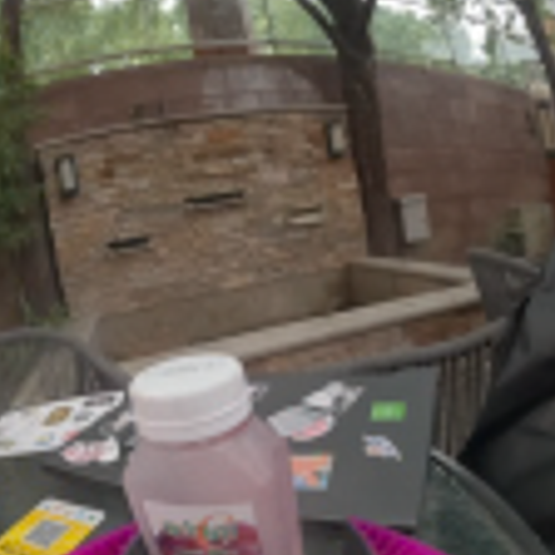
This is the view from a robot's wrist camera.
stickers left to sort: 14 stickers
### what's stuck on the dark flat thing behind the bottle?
a bunch of colorful stickers

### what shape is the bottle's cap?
it's round, like a short cylinder.

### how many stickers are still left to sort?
there are 14 stickers left to sort.

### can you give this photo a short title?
pink drink on the patio

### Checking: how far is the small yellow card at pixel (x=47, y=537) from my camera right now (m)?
approx. 0.27 meters

